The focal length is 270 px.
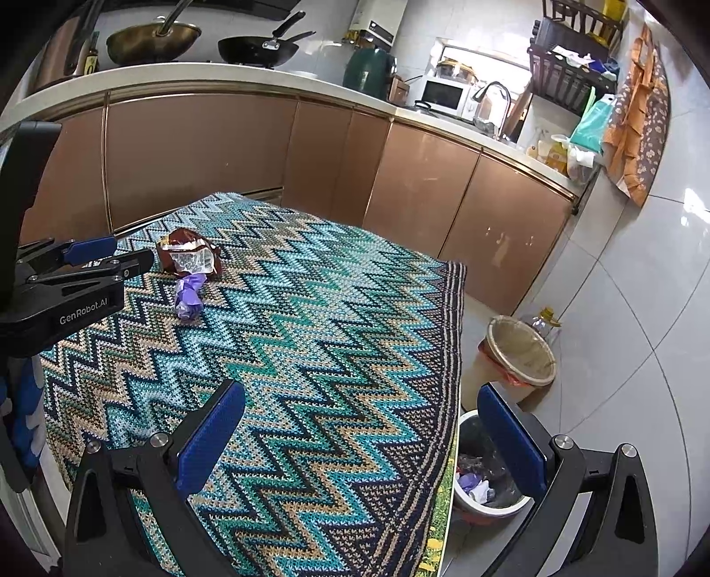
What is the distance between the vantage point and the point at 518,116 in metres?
1.143

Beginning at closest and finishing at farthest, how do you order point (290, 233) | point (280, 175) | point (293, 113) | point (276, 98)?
point (290, 233)
point (276, 98)
point (293, 113)
point (280, 175)

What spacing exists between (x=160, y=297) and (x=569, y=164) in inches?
47.61

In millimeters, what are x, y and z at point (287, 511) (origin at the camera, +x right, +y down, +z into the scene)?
(-57, 160, 158)

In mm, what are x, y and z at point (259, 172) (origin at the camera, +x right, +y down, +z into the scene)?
(-307, -390, 717)

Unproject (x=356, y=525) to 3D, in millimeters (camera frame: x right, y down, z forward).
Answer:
(-5, 174, 161)

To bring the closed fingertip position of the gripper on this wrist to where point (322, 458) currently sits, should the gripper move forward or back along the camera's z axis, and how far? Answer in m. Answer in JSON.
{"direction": "forward", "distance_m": 0.072}

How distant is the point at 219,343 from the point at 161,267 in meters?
0.183

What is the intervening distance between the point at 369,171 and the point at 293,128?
1.822ft

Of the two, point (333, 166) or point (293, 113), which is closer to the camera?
point (293, 113)

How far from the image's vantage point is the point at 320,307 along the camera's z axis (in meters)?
0.350

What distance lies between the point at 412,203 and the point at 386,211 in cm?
15.0

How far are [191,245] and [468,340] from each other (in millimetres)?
1091

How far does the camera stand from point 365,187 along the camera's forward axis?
1.250 m

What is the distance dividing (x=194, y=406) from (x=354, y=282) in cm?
28.4

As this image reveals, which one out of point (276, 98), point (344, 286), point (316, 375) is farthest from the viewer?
point (276, 98)

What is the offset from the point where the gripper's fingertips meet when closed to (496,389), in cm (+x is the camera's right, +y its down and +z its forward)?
(5.2, -0.2, -3.4)

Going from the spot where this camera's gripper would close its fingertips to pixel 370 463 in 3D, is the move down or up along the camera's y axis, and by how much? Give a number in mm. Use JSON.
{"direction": "down", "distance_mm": 102}

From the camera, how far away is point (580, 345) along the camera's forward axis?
0.595 meters

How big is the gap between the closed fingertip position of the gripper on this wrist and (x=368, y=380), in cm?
15.7

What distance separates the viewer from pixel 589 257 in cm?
71.6

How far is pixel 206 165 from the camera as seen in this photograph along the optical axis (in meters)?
0.555

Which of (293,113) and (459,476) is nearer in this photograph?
(459,476)

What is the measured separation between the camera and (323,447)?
0.210 m

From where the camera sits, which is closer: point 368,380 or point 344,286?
point 368,380

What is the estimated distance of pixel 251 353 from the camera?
267mm

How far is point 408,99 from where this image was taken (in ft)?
4.600
